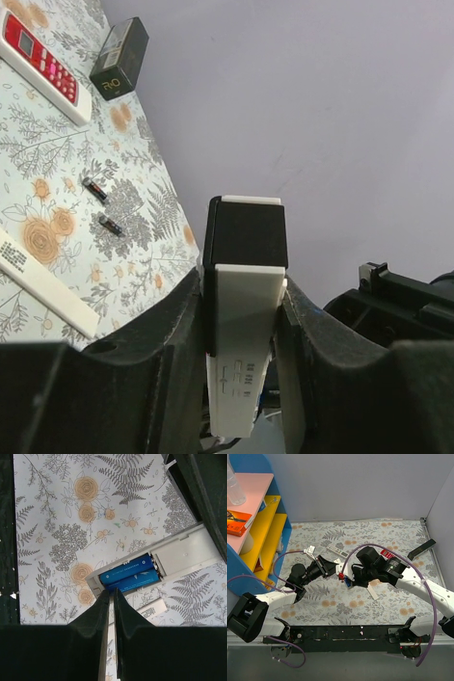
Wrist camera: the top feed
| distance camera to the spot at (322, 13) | 64 cm |
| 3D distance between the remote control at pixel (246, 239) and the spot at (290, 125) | 63 cm |
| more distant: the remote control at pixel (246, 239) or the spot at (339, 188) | The spot at (339, 188) |
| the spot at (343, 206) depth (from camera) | 73 cm |
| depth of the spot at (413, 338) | 19 cm |
